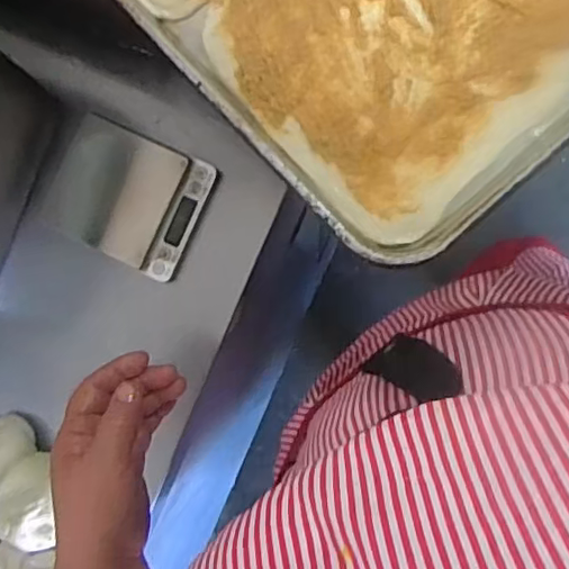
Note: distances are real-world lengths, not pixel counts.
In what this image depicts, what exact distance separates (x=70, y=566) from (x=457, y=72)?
0.36 m

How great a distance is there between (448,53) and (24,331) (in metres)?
0.43

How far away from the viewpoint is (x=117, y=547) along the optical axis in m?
0.41

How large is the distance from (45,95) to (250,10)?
0.847 ft

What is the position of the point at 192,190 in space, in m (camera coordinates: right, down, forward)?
(-0.076, -0.077, 0.549)

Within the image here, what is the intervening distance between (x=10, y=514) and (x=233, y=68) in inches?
15.57

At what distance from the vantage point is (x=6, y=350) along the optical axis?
1.969 ft

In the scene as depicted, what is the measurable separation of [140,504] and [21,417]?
7.92 inches

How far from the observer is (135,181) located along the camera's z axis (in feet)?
2.02

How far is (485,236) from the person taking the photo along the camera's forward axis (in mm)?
1272

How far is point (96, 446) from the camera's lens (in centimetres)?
40.6

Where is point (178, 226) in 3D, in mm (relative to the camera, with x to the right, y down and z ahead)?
(-88, -48, 551)

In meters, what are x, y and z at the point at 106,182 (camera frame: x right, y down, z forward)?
(-0.171, -0.098, 0.638)

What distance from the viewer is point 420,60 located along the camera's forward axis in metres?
0.37

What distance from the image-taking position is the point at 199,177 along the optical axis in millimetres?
550

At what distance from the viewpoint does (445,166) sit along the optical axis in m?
0.37

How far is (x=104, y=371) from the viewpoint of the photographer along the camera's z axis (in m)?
0.45
